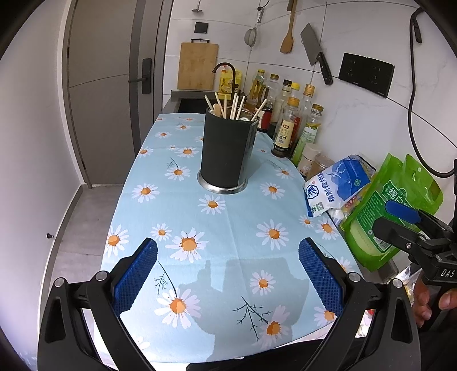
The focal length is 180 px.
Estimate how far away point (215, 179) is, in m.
0.371
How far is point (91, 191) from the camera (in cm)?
142.0
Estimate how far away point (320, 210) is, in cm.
36.2
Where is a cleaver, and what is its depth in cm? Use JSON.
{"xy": [314, 53], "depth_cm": 39.9}
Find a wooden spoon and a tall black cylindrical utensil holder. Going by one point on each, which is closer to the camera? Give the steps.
Wooden spoon: pixel (284, 48), depth ≈ 55.7 cm
Tall black cylindrical utensil holder: pixel (227, 139), depth ≈ 30.9 cm
Comparison: 30.9 < 55.7
Closer: tall black cylindrical utensil holder
